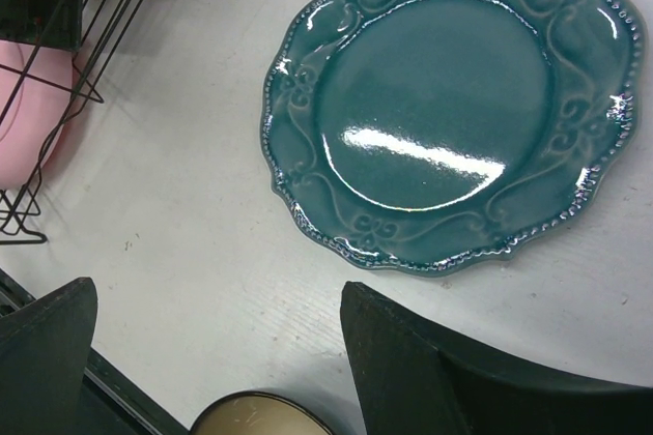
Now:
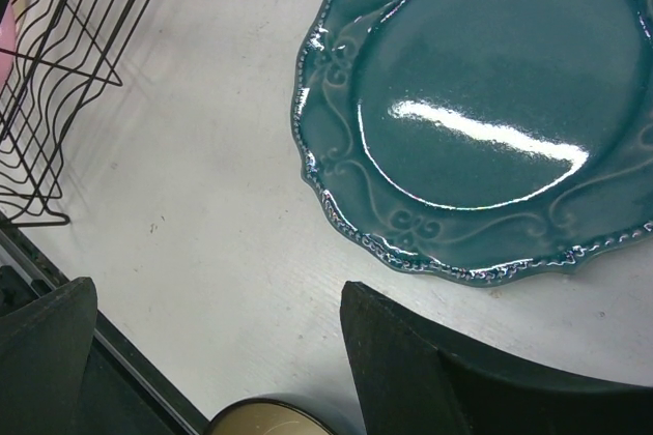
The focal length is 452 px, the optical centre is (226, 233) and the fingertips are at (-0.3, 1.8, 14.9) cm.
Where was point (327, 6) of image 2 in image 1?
[289, 39]
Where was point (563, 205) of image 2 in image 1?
[496, 203]
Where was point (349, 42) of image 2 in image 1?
[310, 70]
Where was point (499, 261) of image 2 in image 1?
[447, 254]
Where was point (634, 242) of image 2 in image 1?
[554, 230]
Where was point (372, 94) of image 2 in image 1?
[332, 114]
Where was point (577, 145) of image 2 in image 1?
[503, 153]
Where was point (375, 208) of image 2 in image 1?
[339, 214]
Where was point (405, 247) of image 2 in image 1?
[368, 246]
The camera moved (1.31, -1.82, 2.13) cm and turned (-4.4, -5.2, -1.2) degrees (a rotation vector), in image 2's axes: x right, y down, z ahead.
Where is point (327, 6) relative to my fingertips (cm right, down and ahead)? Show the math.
Same point in image 1: (289, 39)
Lens distortion: small, but there's too little parallax to triangulate reliably
Depth by eye ~ 26.9 cm
Right of the camera ~ 6.0 cm
Down from the camera ~ -13.7 cm
From the fingertips = (right, down, depth) - fingertips = (6.0, -13.7, 26.9) - (-0.3, 1.8, 14.9) = (6.3, -15.5, 12.0) cm
Between the fingers? no
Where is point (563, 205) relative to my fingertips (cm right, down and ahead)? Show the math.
Same point in image 1: (496, 203)
Lens distortion: small
With the camera's turn undone = (496, 203) rotated by (4.4, 5.2, 1.2) degrees = (559, 171)
Parallax in y = 171 - 205 = -34 px
Pixels from centre = 171 - 233 = -62 px
Depth = (focal length * move down - pixels from centre * move ahead) / parallax = (452 * (-1.82) - (-62) * 2.13) / (-34) = (-822.64 - (-132.06)) / (-34) = -690.58 / (-34) = 20.3 cm
Right of the camera ~ 15.4 cm
Down from the camera ~ -1.3 cm
From the fingertips = (right, down, depth) - fingertips = (15.4, -1.3, 20.3) - (-0.3, 1.8, 14.9) = (15.7, -3.1, 5.4) cm
Between the fingers? no
